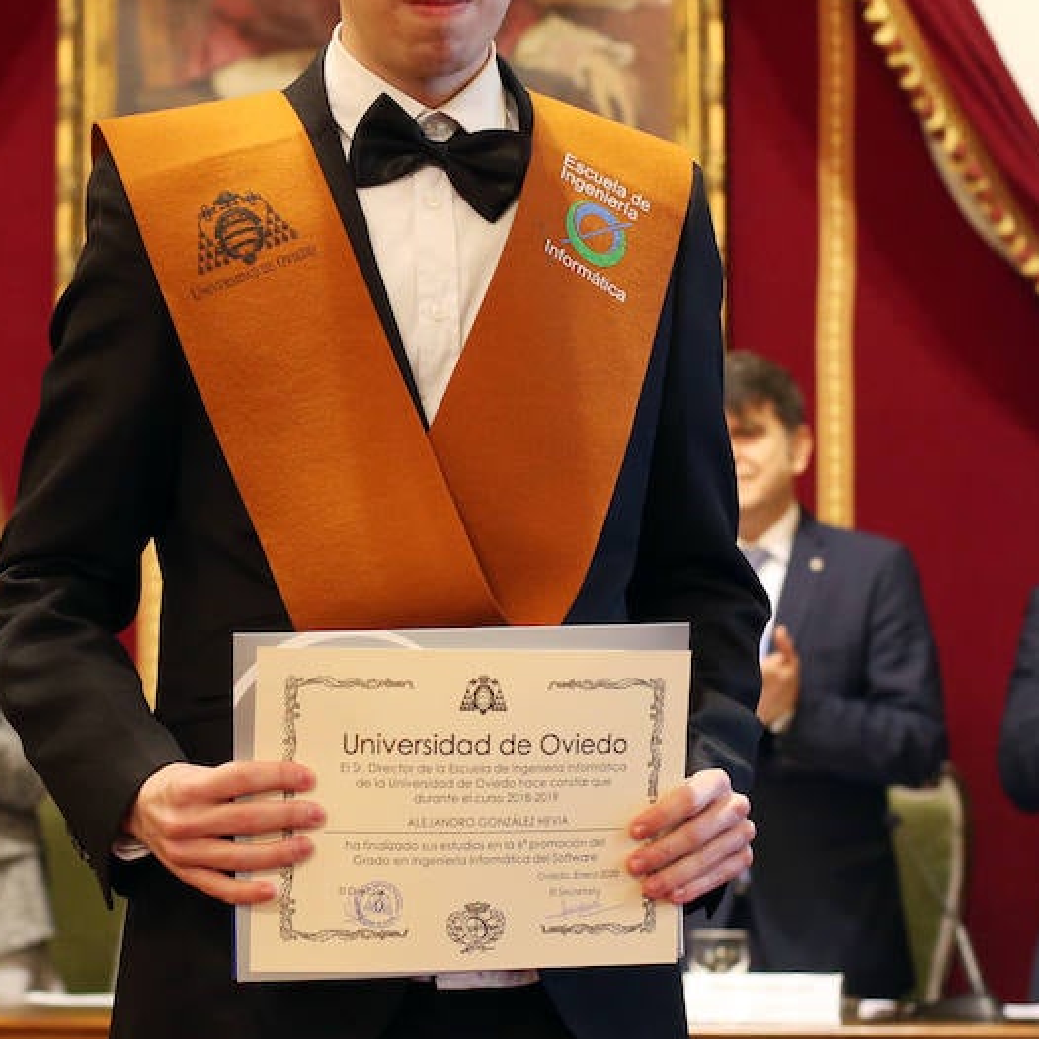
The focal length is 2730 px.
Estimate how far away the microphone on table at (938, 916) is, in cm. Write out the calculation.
Opposite edges: (919, 788), (958, 1021)
Real size ≈ 31.6 cm
Apparent size = √((958 − 919)² + (1021 − 788)²) = 236 px
Depth = focal length × real size ÷ apparent size = 2730 × 31.6 ÷ 236 = 365.5 cm
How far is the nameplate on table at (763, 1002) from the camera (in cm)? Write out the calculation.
Opposite edges: (685, 1002), (844, 1000)
Real size ≈ 20.7 cm
Apparent size = √((844 − 685)² + (1002 − 1000)²) = 159 px
Depth = focal length × real size ÷ apparent size = 2730 × 20.7 ÷ 159 = 355.4 cm
